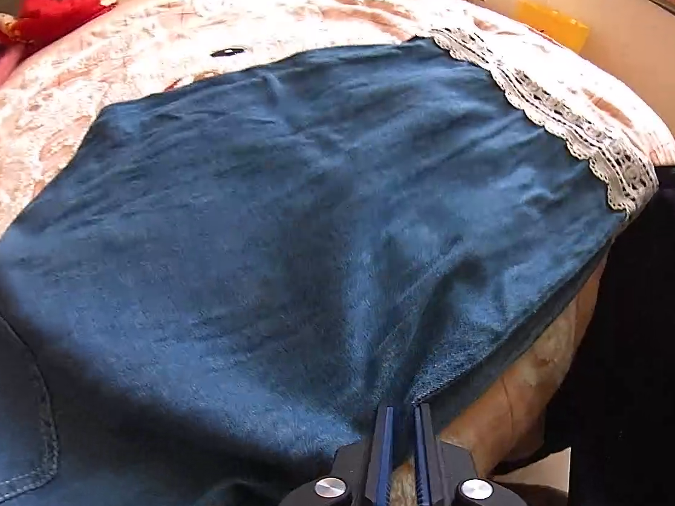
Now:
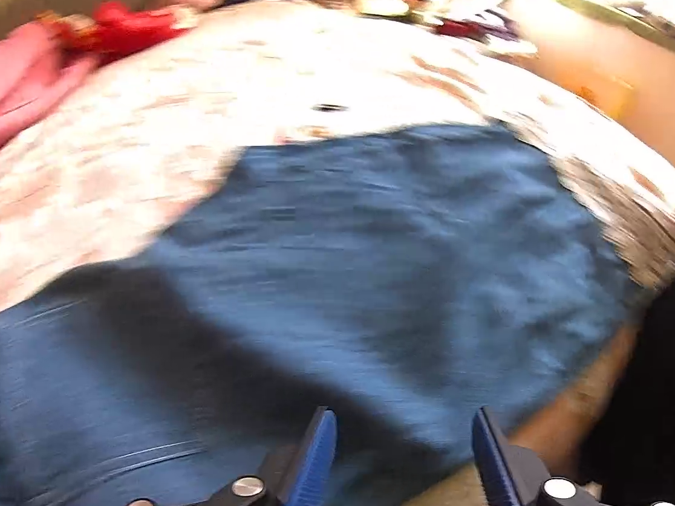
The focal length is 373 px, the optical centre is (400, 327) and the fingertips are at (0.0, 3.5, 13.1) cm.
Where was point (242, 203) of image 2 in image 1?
[98, 169]
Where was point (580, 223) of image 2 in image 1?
[528, 140]
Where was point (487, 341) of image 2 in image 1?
[391, 305]
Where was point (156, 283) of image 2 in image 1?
out of view
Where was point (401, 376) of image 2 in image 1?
[265, 368]
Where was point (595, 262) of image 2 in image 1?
[549, 188]
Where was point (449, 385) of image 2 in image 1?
[336, 374]
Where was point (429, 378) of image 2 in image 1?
[309, 367]
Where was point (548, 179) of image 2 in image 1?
[484, 94]
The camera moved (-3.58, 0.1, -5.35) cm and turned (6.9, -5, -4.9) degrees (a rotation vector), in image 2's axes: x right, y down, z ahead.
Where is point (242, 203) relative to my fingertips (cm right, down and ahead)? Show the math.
In image 1: (98, 169)
Lens distortion: too large to triangulate
Depth by eye ≈ 19.9 cm
Right of the camera ≈ -9.4 cm
Down from the camera ≈ -7.4 cm
Offset = (right, down, depth) - fingertips = (-9.4, -7.4, 19.9) - (0.0, 3.5, 13.1) = (-9.4, -10.9, 6.8) cm
If I closed now, would that point be between the fingertips? no
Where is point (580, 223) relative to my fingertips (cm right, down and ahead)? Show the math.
In image 1: (528, 140)
Lens distortion: too large to triangulate
Depth by eye ≈ 24.8 cm
Right of the camera ≈ 13.5 cm
Down from the camera ≈ -7.8 cm
Offset = (right, down, depth) - fingertips = (13.5, -7.8, 24.8) - (0.0, 3.5, 13.1) = (13.5, -11.3, 11.7) cm
If I closed now, would that point be between the fingertips? no
